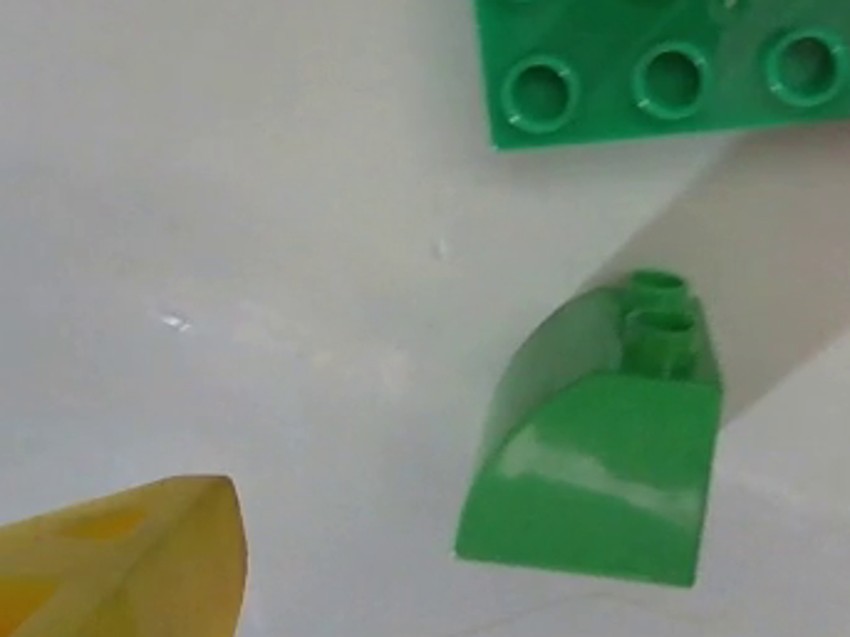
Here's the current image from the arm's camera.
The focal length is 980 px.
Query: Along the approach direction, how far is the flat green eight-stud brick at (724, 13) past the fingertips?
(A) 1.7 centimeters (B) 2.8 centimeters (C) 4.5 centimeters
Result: C
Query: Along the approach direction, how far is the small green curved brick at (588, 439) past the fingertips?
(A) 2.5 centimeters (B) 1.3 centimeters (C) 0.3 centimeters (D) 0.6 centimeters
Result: A
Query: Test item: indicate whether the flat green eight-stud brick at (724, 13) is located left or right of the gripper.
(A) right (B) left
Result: A
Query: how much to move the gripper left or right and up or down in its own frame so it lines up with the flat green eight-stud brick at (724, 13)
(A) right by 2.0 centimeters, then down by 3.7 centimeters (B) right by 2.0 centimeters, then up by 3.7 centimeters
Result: B
